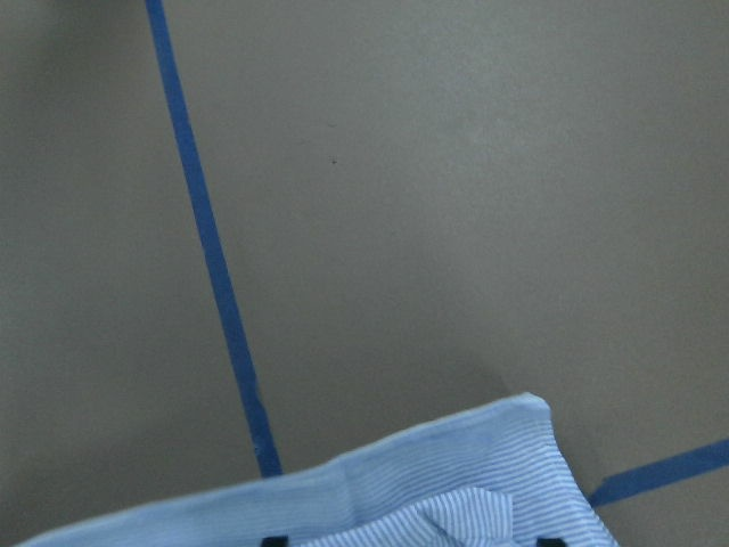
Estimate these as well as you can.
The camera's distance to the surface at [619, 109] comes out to 26.4 centimetres.
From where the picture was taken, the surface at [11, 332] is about 28.0 centimetres away.
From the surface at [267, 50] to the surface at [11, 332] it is 20.7 centimetres.
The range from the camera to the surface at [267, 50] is 29.9 centimetres.
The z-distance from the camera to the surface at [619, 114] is 26.3 centimetres.
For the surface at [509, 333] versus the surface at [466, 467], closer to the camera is the surface at [466, 467].
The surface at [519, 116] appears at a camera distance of 27.1 centimetres.
